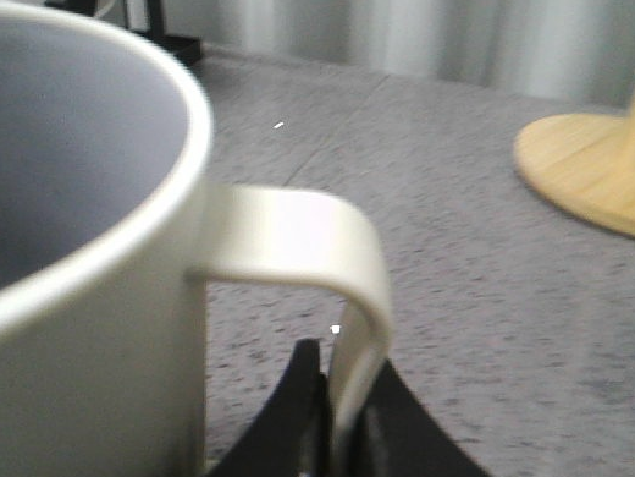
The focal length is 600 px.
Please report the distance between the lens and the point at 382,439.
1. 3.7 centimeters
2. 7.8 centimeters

2

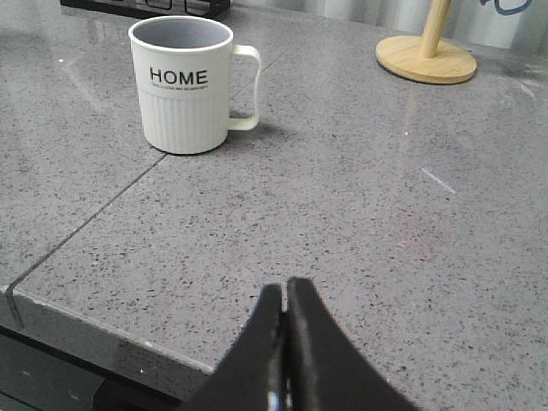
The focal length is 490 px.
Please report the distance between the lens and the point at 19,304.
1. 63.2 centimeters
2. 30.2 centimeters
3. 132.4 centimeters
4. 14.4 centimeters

2

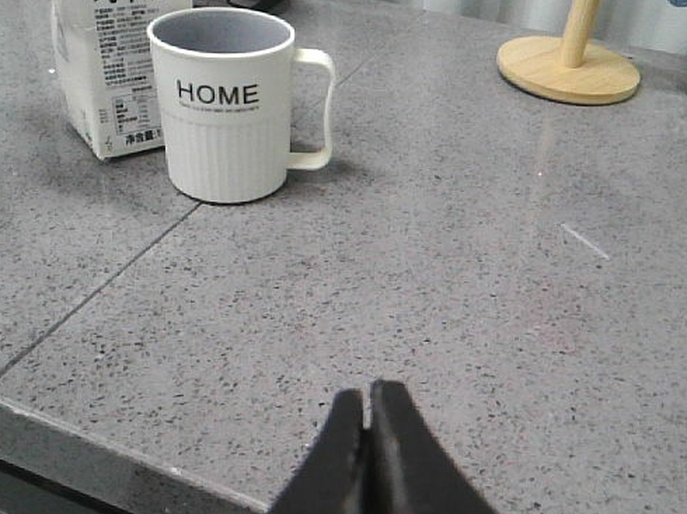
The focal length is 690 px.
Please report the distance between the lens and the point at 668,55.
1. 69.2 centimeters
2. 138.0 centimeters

1

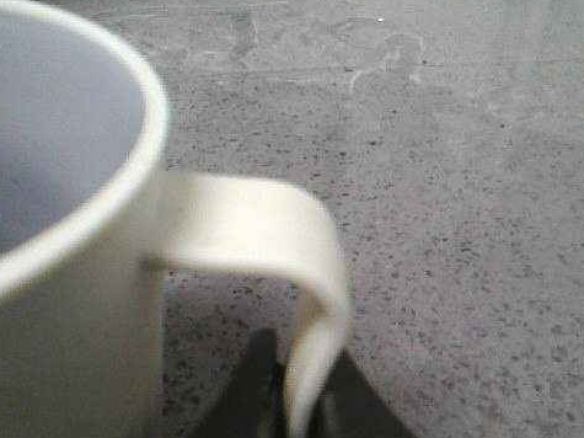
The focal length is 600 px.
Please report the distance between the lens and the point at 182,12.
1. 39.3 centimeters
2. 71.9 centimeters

1

